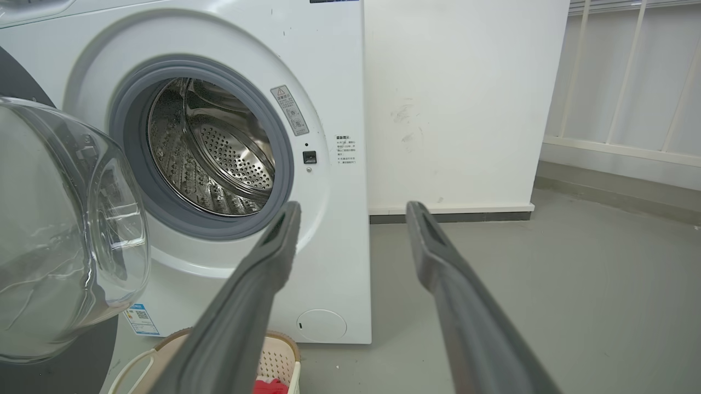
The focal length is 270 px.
camera-to-point 490,324 distance: 6.2 centimeters
straight-line distance point 274,381 to the white wall at 465,98: 100.8 centimeters
distance camera to point 481,183: 107.5 centimeters
viewer distance to the white wall at 465,98: 95.5 centimeters
